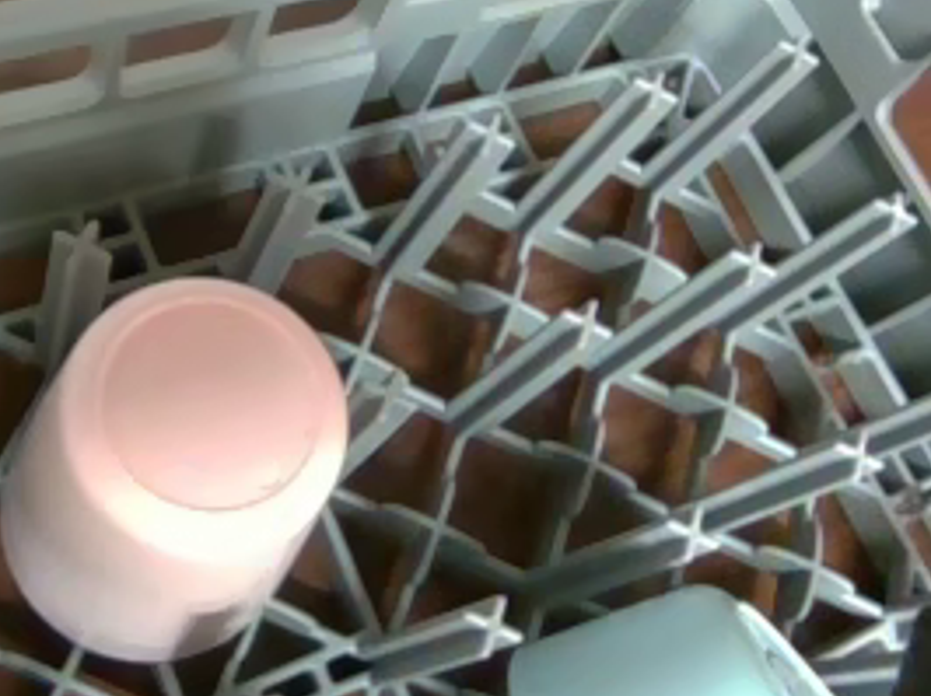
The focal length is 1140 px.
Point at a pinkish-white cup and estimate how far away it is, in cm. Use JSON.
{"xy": [173, 459], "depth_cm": 21.3}
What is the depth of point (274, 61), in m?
0.307
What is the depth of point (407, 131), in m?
0.369
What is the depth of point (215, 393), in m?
0.221
